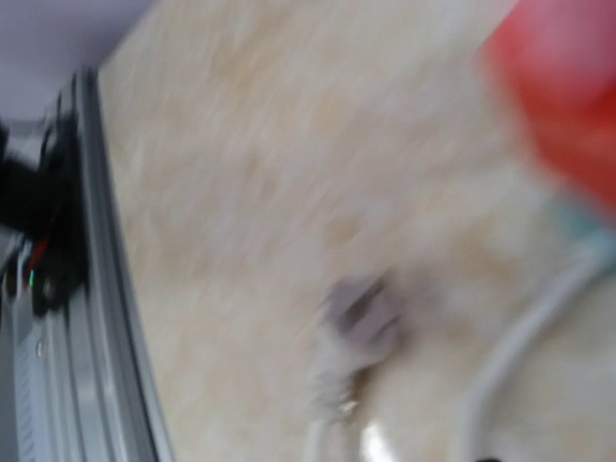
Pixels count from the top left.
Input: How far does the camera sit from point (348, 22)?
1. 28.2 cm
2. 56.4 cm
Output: 1.
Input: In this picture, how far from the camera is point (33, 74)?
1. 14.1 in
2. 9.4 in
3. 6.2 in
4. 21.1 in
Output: 4.
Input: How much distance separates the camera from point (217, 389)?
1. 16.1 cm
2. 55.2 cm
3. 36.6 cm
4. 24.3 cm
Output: 4.
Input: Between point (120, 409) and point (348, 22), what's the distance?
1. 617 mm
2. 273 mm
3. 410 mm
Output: 2.
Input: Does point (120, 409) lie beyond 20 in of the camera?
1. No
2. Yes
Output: 1.
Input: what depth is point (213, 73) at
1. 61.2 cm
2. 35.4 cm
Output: 2.
